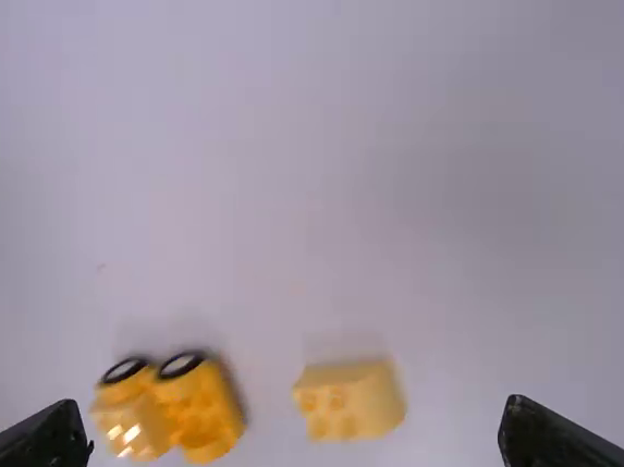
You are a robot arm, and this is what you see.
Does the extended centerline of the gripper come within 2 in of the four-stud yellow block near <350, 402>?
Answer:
No
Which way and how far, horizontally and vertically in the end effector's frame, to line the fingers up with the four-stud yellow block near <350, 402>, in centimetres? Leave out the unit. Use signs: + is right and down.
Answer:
(2.7, 7.1)
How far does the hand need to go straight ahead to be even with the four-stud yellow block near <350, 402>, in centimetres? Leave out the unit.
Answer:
8.2
